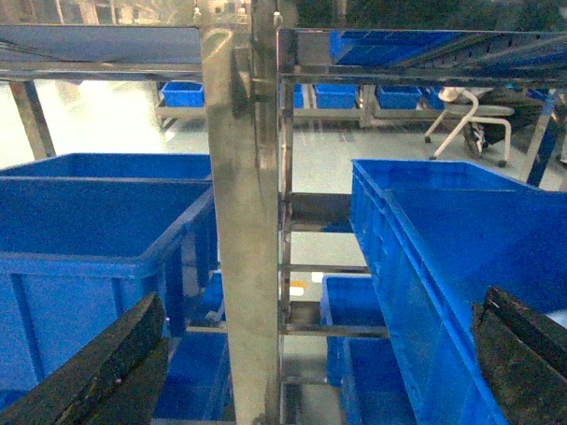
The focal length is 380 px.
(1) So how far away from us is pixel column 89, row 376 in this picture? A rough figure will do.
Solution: about 7 cm
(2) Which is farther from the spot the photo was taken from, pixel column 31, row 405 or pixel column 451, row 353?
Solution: pixel column 451, row 353
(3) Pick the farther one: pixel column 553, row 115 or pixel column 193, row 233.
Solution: pixel column 553, row 115
